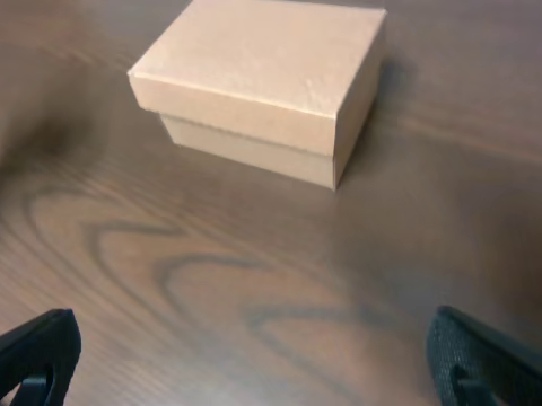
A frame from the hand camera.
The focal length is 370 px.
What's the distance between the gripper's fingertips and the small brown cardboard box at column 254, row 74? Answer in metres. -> Roughly 0.24 m.
